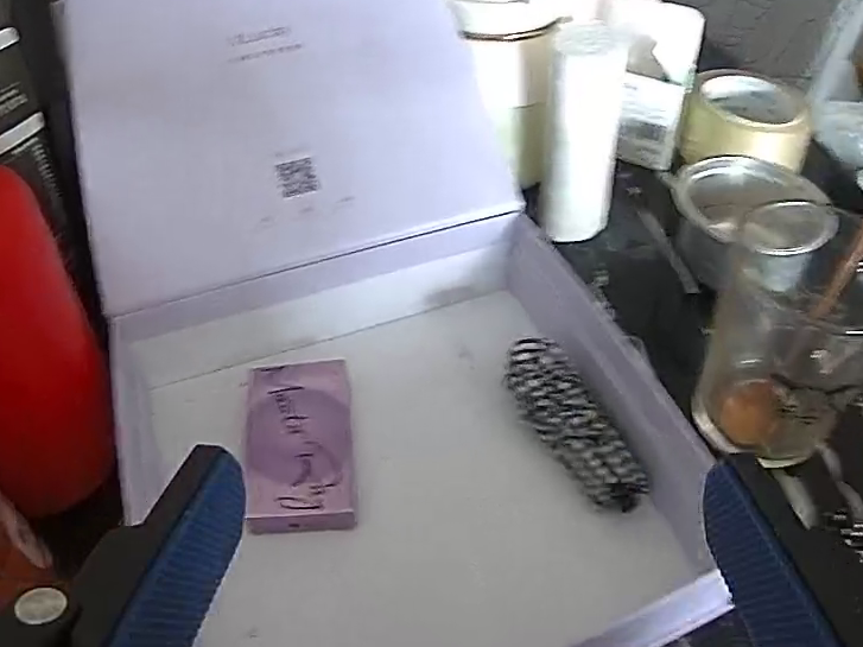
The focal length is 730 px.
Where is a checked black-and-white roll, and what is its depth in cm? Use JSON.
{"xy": [575, 423], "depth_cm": 32.6}
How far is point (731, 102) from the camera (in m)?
0.555
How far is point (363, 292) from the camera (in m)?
0.385
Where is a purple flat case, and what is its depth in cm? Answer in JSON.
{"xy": [302, 446], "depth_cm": 32.2}
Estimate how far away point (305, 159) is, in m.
0.371
